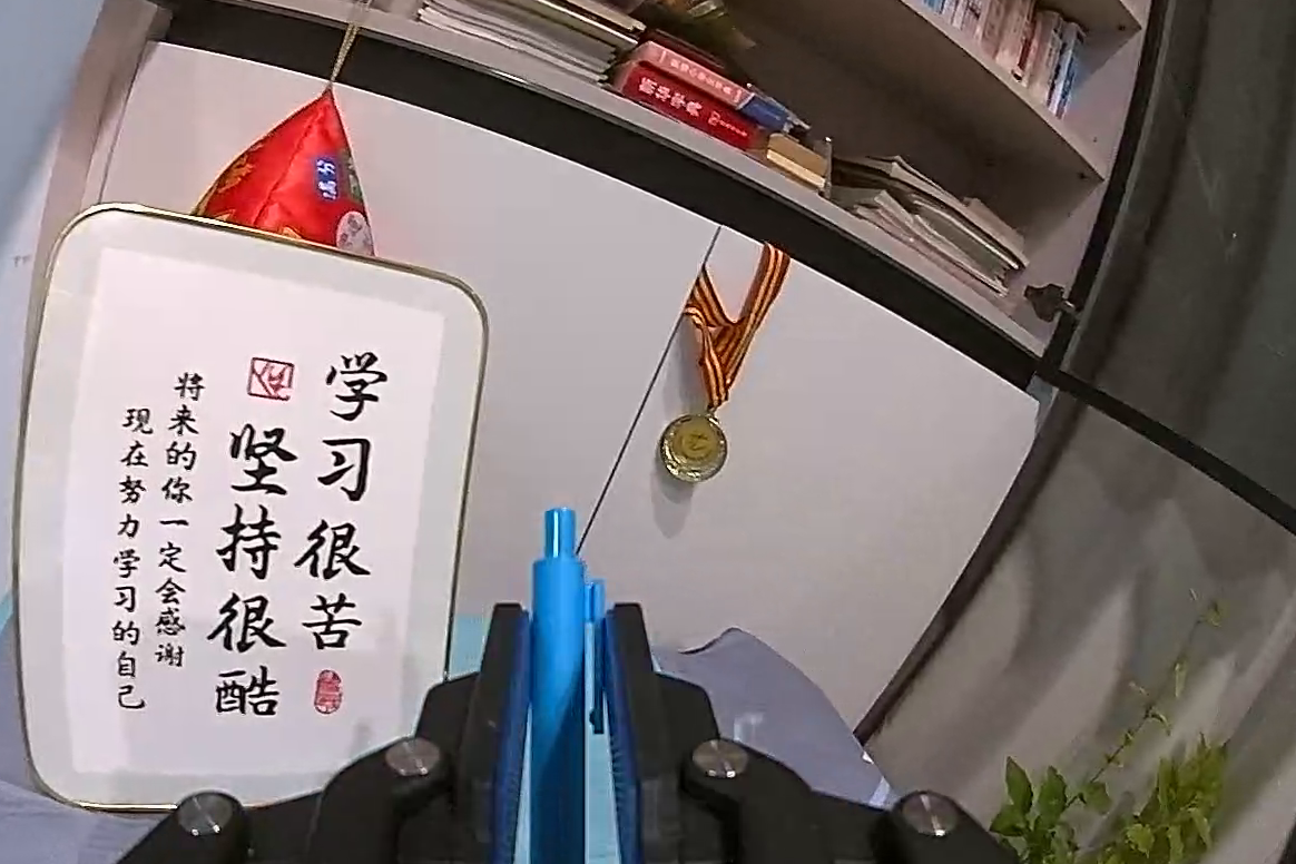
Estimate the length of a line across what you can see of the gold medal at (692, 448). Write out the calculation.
Actual size ≈ 6.4 cm
Edge pixels: (663, 463), (723, 433)
Size in pixels = sqrt((723 - 663)^2 + (463 - 433)^2) = 67 px
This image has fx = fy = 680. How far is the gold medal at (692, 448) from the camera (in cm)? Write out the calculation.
Depth = focal length * actual size / size in pixels = 680 * 6.4 / 67 = 65.0 cm
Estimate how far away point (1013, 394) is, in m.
0.713
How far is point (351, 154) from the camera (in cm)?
44.9
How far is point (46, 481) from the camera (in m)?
0.195
